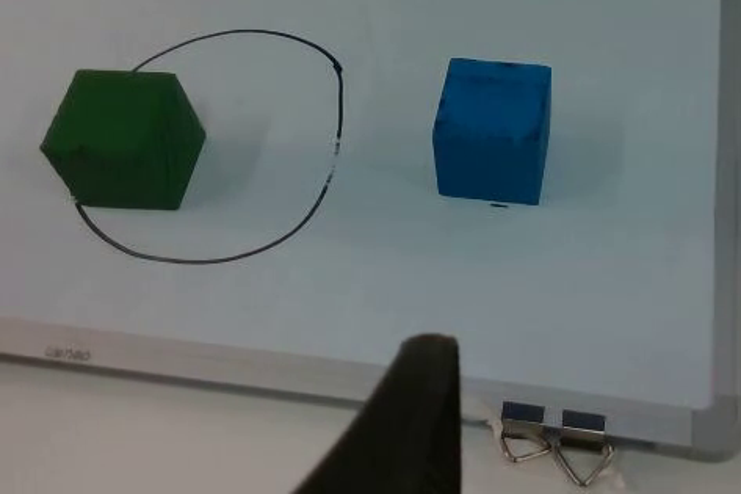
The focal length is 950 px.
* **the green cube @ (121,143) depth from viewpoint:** 17.4 inches
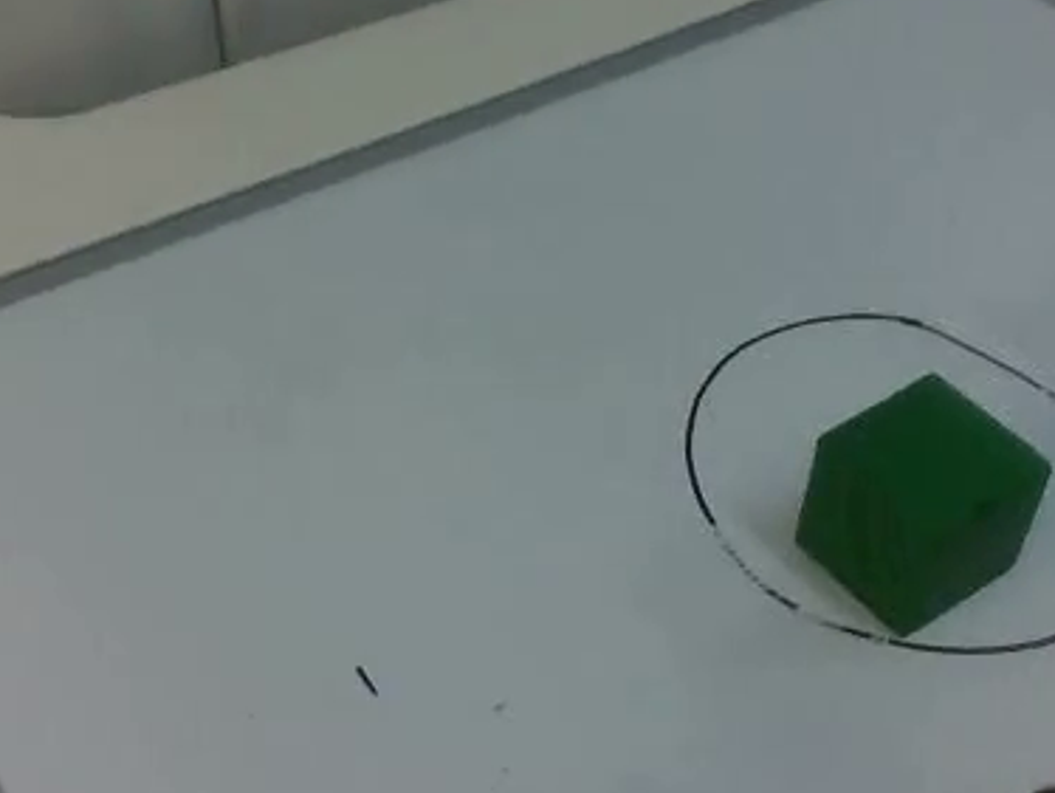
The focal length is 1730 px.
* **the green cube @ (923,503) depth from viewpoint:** 19.7 inches
